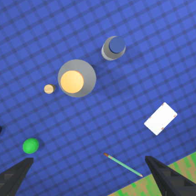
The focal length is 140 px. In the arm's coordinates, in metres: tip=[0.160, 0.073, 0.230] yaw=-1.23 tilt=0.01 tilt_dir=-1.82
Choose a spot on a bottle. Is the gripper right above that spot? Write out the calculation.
Bottle: pixel (76, 79)
Where the gripper would land: (91, 94)
Offset right in the picture: about -0.018 m
Offset up in the picture: about 0.059 m
Picture right, in the arm's axes = (cos(yaw), sin(yaw)) = (cos(-1.23), sin(-1.23)) = (0.334, -0.942)
Picture up, in the arm's axes = (-sin(yaw), cos(yaw)) = (0.942, 0.334)
Move = offset right * picture right + offset up * picture up = -0.018 * (0.334, -0.942) + 0.059 * (0.942, 0.334) = (0.050, 0.037) m
Goal = tip + move = (0.160, 0.073) + (0.050, 0.037) = (0.210, 0.110) m
Length of the move = sqrt(0.050^2 + 0.037^2) = 0.062 m
Lined up (within 0.02 m)? 0.062 >= 0.02, so no
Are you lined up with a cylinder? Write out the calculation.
Cylinder: pixel (49, 88)
Where the gripper would land: (91, 94)
Offset right in the picture: about -0.108 m
Offset up in the picture: about 0.020 m
Picture right, in the arm's axes = (cos(yaw), sin(yaw)) = (cos(-1.23), sin(-1.23)) = (0.334, -0.942)
Picture up, in the arm's axes = (-sin(yaw), cos(yaw)) = (0.942, 0.334)
Move = offset right * picture right + offset up * picture up = -0.108 * (0.334, -0.942) + 0.020 * (0.942, 0.334) = (-0.017, 0.108) m
Goal = tip + move = (0.160, 0.073) + (-0.017, 0.108) = (0.143, 0.181) m
Length of the move = sqrt((-0.017)^2 + 0.108^2) = 0.109 m
Lined up (within 0.02 m)? 0.109 >= 0.02, so no
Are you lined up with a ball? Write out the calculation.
Ball: pixel (30, 145)
Where the gripper would land: (91, 94)
Offset right in the picture: about -0.158 m
Offset up in the picture: about -0.126 m
Picture right, in the arm's axes = (cos(yaw), sin(yaw)) = (cos(-1.23), sin(-1.23)) = (0.334, -0.942)
Picture up, in the arm's axes = (-sin(yaw), cos(yaw)) = (0.942, 0.334)
Move = offset right * picture right + offset up * picture up = -0.158 * (0.334, -0.942) + (-0.126) * (0.942, 0.334) = (-0.171, 0.107) m
Goal = tip + move = (0.160, 0.073) + (-0.171, 0.107) = (-0.011, 0.180) m
Length of the move = sqrt((-0.171)^2 + 0.107^2) = 0.202 m
Lined up (within 0.02 m)? 0.202 >= 0.02, so no
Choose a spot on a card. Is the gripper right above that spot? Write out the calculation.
Card: pixel (160, 119)
Where the gripper would land: (91, 94)
Offset right in the picture: about 0.198 m
Offset up in the picture: about -0.072 m
Picture right, in the arm's axes = (cos(yaw), sin(yaw)) = (cos(-1.23), sin(-1.23)) = (0.334, -0.942)
Picture up, in the arm's axes = (-sin(yaw), cos(yaw)) = (0.942, 0.334)
Move = offset right * picture right + offset up * picture up = 0.198 * (0.334, -0.942) + (-0.072) * (0.942, 0.334) = (-0.002, -0.211) m
Goal = tip + move = (0.160, 0.073) + (-0.002, -0.211) = (0.158, -0.138) m
Length of the move = sqrt((-0.002)^2 + (-0.211)^2) = 0.211 m
Lined up (within 0.02 m)? 0.211 >= 0.02, so no
